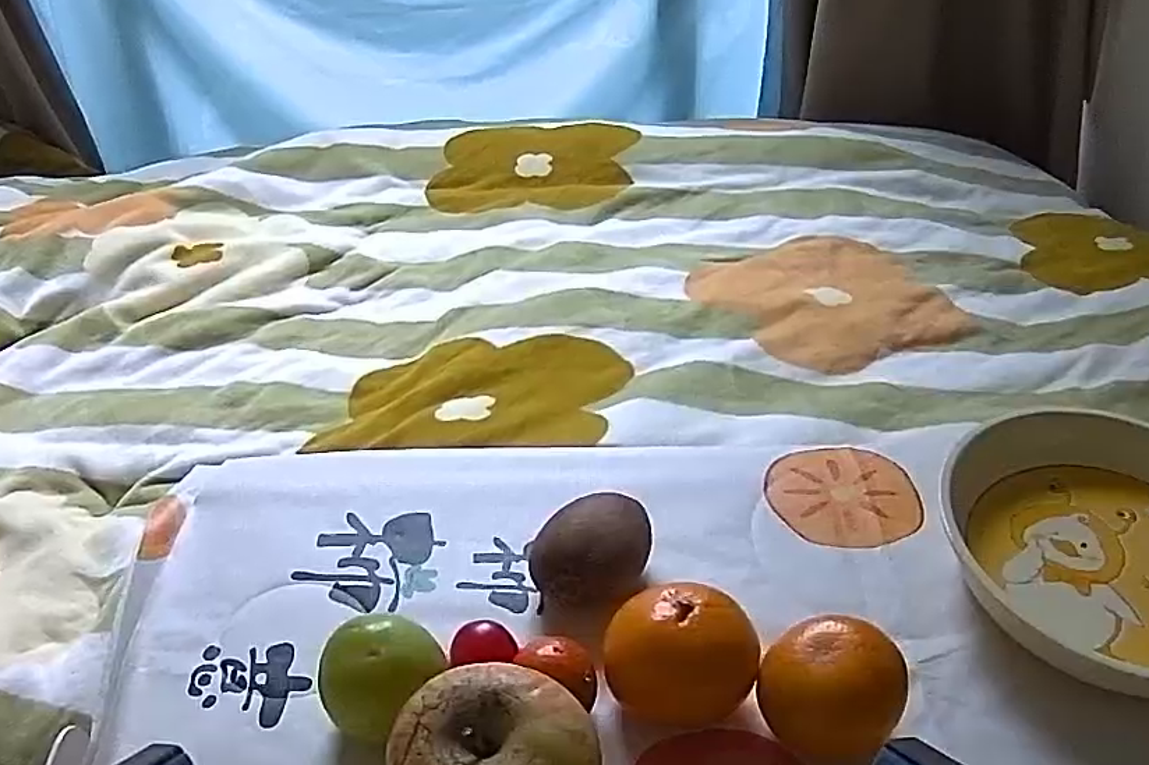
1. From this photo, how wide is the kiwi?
5.7 cm
